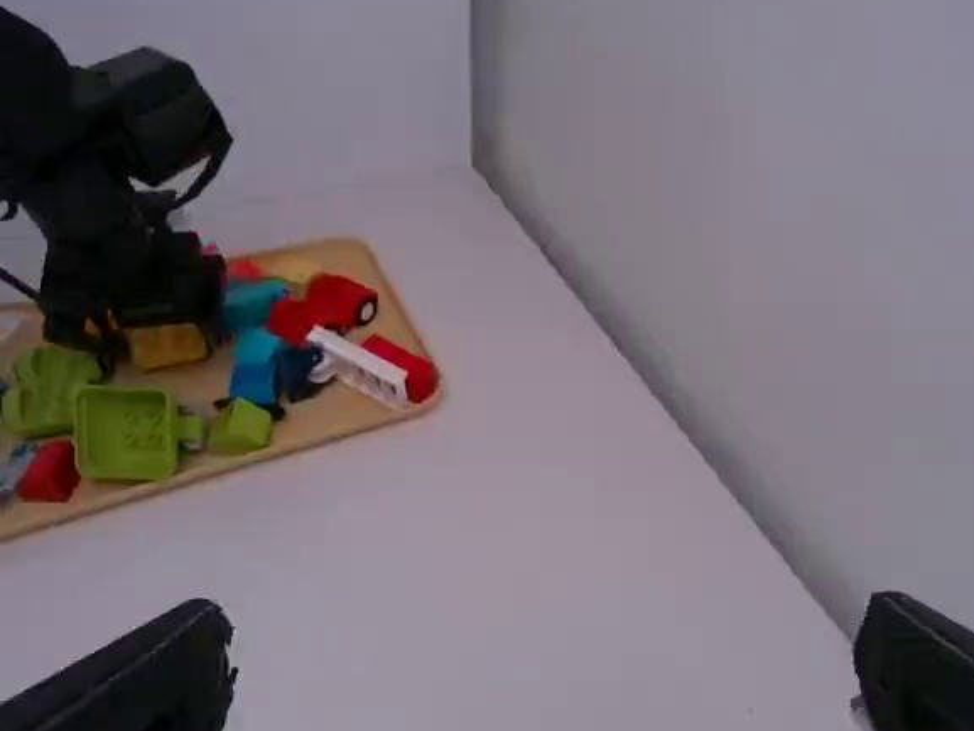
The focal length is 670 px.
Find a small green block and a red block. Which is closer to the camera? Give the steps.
Small green block: at (242, 426), depth ≈ 48.7 cm
Red block: at (404, 362), depth ≈ 53.7 cm
Compare the depths: 48.7 < 53.7
Closer: small green block
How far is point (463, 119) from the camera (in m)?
0.821
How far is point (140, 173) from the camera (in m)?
0.421
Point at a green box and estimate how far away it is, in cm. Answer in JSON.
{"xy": [125, 431], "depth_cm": 47.1}
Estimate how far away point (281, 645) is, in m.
0.403
